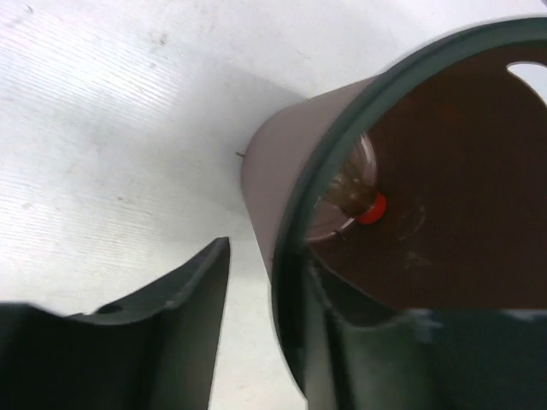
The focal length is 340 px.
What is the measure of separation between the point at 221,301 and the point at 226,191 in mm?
231

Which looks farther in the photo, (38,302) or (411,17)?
(411,17)

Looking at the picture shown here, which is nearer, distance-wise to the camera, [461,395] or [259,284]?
[461,395]

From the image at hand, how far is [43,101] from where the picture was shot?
26.9cm

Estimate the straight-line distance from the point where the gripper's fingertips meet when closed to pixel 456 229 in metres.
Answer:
0.190

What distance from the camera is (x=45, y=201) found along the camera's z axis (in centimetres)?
28.8

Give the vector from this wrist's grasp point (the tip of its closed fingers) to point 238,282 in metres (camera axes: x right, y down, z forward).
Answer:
(-0.034, 0.067, 0.238)

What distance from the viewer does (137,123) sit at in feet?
0.989

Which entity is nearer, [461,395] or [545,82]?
[461,395]

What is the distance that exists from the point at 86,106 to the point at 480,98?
0.970ft

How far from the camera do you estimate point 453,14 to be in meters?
0.412

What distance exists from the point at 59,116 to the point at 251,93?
0.172 metres

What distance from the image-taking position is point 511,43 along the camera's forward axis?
0.414 feet

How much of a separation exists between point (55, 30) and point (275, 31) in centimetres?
19.1

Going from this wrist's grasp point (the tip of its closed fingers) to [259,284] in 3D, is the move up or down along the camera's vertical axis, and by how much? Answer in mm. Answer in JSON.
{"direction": "down", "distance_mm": 72}

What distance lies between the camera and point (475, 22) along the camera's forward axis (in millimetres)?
430

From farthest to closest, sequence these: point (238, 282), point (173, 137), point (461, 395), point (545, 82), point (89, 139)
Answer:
point (545, 82) → point (238, 282) → point (173, 137) → point (89, 139) → point (461, 395)

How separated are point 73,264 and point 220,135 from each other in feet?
0.605

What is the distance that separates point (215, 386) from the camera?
413mm

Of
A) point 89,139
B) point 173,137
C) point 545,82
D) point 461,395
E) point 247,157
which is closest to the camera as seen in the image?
point 461,395

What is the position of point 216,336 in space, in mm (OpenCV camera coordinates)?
(-20, 46, 121)

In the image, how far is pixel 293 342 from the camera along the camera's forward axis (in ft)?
0.440

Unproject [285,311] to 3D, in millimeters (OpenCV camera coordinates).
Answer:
(6, 41, 134)

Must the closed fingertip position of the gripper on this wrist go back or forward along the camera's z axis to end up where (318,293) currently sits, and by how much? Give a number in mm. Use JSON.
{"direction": "back", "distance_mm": 63}

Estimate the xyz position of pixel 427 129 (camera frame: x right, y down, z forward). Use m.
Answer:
(0.119, -0.061, 0.254)

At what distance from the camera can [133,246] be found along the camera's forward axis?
1.076 ft

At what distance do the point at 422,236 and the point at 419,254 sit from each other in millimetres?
17
